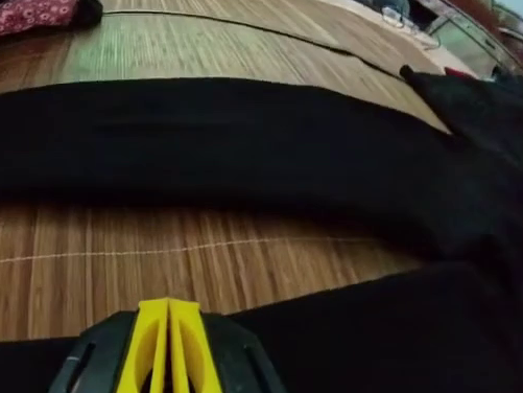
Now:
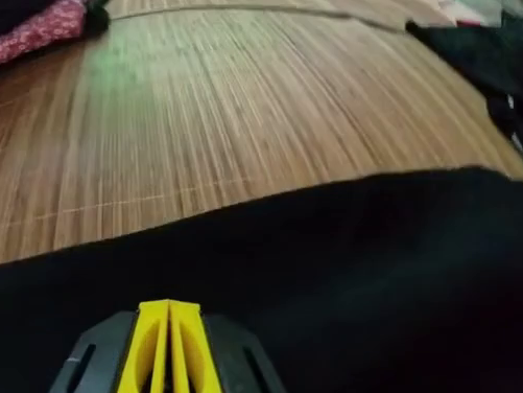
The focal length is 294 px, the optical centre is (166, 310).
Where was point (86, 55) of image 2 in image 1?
[72, 49]
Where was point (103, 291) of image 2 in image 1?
hidden
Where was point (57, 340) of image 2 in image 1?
out of view
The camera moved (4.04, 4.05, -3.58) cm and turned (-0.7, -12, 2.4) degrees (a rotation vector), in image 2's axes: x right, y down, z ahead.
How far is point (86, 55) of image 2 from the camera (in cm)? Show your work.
In image 1: (72, 49)
Lens distortion: too large to triangulate
Depth by eye ~ 31.1 cm
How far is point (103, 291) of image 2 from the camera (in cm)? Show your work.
In image 1: hidden, so can't triangulate
Depth by eye ~ 18.7 cm
